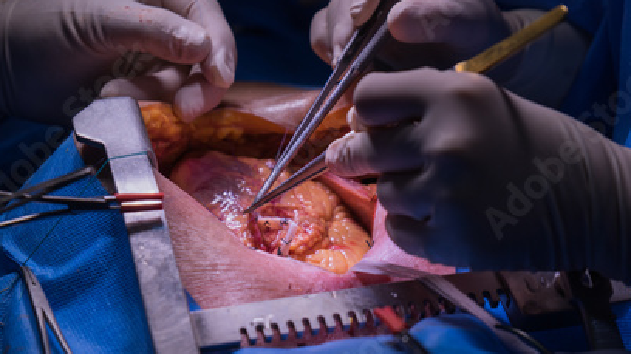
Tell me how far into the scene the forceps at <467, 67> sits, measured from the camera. Roughly 0.436 m
